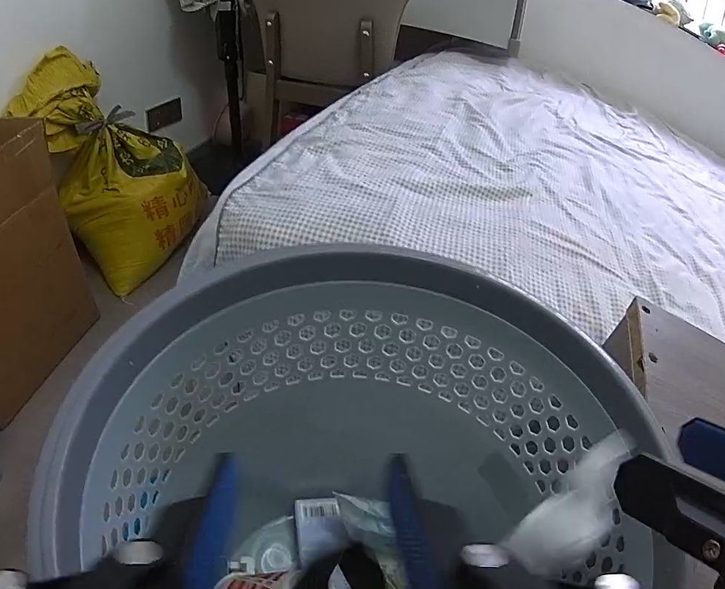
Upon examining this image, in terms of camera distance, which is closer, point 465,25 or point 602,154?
point 602,154

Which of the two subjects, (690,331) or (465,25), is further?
(465,25)

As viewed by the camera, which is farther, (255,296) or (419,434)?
(419,434)

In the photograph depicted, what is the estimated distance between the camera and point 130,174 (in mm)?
1021

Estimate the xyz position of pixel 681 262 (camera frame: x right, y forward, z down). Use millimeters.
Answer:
(469, 542, -67)

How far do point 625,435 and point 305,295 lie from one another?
177 mm

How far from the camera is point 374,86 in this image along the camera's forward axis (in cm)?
85.9

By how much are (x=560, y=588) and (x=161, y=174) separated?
118.7 centimetres

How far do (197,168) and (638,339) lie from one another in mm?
1548

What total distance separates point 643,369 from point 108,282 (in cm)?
121.3

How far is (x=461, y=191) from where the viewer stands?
1.768 feet

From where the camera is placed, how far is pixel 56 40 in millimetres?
827

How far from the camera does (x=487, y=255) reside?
44.4 cm

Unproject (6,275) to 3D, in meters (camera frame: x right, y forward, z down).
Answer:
(-0.669, 0.667, -0.066)

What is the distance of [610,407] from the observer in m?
0.196

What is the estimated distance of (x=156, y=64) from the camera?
1.214m

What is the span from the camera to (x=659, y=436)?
0.560 feet

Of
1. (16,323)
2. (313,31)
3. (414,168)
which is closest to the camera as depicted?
(414,168)

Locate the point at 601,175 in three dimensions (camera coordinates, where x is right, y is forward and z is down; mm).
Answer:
(421, 700, -222)

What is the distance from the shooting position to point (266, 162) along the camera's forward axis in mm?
572

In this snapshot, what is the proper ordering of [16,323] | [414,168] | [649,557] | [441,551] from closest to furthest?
[441,551]
[649,557]
[414,168]
[16,323]

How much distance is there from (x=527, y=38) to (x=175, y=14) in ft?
4.011

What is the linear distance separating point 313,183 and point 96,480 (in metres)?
0.420
